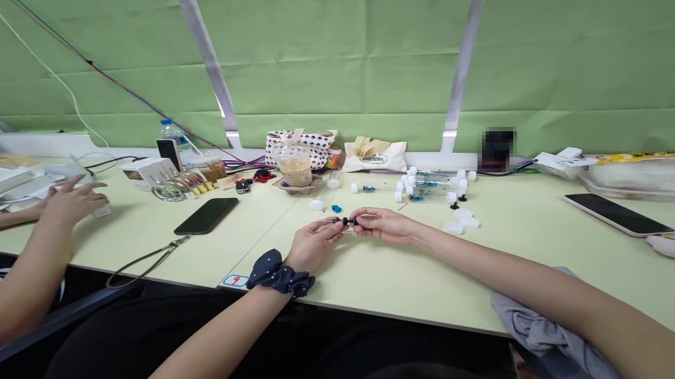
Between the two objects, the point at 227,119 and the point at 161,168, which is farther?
the point at 227,119

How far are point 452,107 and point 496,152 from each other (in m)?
0.22

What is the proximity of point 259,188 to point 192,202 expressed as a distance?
18.5cm

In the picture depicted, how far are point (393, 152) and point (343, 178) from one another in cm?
19.4

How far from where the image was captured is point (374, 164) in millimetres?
736

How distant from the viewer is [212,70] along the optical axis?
0.80m

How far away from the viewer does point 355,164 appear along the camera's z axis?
75.0 cm

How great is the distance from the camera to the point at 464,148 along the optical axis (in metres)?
0.69

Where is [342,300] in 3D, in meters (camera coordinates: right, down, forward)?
(0.008, 0.213, 0.348)

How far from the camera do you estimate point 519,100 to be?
56.5 centimetres

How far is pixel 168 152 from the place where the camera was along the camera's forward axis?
889 mm

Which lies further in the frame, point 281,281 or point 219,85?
point 219,85

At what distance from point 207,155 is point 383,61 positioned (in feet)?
2.07

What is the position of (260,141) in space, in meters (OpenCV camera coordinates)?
(-0.264, -0.222, 0.838)

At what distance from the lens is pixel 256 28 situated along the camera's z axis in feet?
2.10

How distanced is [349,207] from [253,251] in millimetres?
238

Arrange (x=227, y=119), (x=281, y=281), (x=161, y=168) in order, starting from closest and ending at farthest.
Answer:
(x=281, y=281) < (x=161, y=168) < (x=227, y=119)

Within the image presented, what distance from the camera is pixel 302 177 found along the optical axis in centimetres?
61.3

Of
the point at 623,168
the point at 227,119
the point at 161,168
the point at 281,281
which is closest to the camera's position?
the point at 281,281

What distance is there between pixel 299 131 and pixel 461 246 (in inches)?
23.36

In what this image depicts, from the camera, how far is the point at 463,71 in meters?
0.61

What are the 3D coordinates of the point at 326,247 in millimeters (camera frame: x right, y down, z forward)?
(-17, 133, 415)

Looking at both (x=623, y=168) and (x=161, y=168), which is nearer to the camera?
(x=623, y=168)
